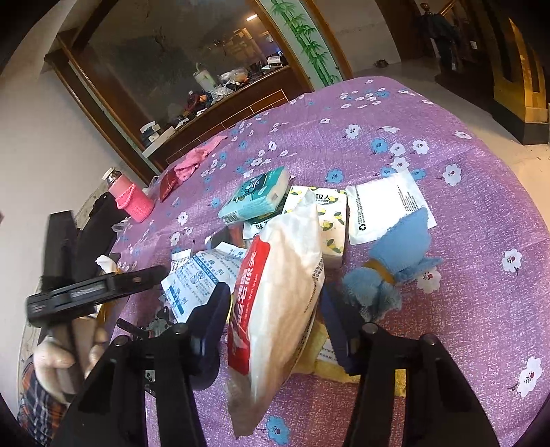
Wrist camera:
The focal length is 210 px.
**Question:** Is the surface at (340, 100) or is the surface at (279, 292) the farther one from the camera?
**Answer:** the surface at (340, 100)

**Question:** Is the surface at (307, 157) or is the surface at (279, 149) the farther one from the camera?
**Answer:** the surface at (279, 149)

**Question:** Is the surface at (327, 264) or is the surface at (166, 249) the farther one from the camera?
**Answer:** the surface at (166, 249)

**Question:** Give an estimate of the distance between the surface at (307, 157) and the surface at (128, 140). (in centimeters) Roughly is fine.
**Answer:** about 184 cm

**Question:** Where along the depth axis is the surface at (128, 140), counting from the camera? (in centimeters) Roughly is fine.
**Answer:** about 138 cm

